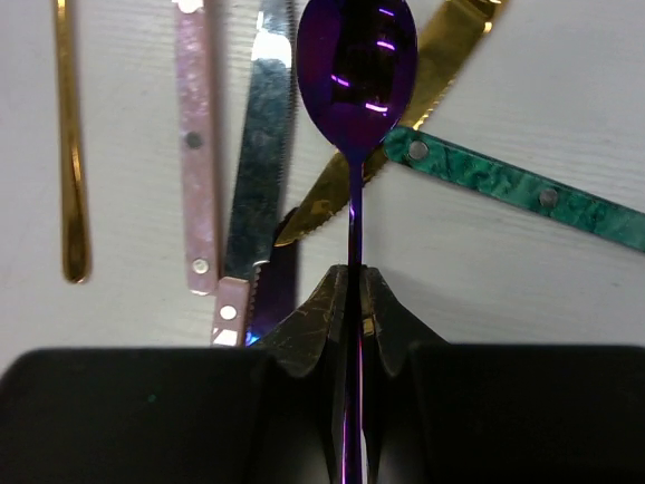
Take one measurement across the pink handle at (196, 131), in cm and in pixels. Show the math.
Physical size ≈ 1.2 cm
Endpoints: (181, 132), (214, 130)
Size in the image = √((214 − 181)² + (132 − 130)²) = 33 px
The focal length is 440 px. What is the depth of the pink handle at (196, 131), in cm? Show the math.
Depth = focal length × physical size ÷ size in the image = 440 × 1.2 ÷ 33 = 16.0 cm
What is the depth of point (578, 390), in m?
0.031
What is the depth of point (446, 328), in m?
0.165
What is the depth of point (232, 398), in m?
0.040
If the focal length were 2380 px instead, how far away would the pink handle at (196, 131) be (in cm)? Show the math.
Depth = focal length × physical size ÷ size in the image = 2380 × 1.2 ÷ 33 = 86.5 cm
